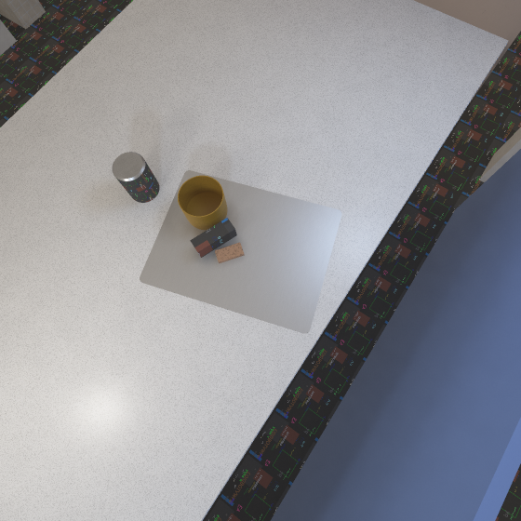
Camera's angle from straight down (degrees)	18
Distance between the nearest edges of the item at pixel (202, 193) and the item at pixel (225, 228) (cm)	1.1
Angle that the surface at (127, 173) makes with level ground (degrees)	1
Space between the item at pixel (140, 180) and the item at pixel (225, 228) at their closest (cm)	16.2
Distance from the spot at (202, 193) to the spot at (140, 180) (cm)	14.8
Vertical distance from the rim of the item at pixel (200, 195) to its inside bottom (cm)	7.1
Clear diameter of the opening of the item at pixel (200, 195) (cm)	9.8
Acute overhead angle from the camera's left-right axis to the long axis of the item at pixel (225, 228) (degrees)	34
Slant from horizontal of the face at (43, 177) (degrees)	0
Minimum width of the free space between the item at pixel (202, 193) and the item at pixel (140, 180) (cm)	7.9
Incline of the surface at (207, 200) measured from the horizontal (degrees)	0
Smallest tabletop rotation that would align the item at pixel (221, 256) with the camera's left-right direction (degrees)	19
